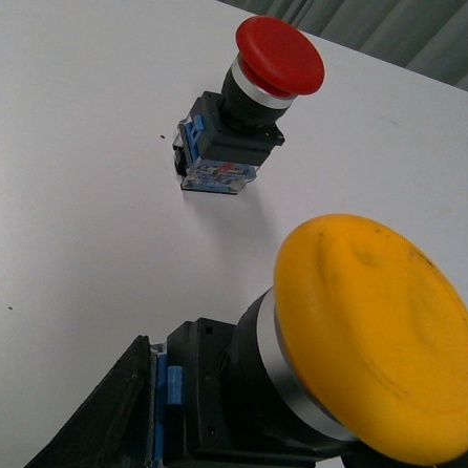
I'm about to grab the red-capped button at pixel [279, 60]. How wide is it? Use inches.

1.4

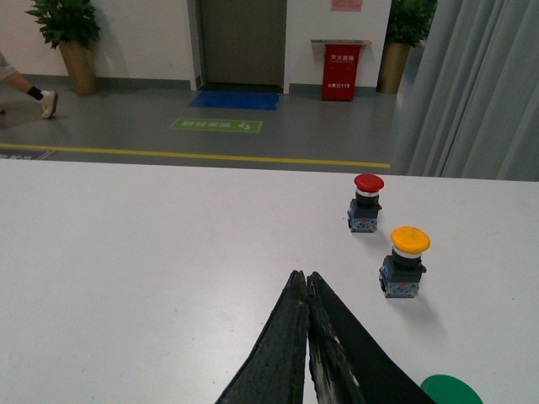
I'm about to grab the yellow button at pixel [410, 240]. How wide is it? Use inches.

1.4

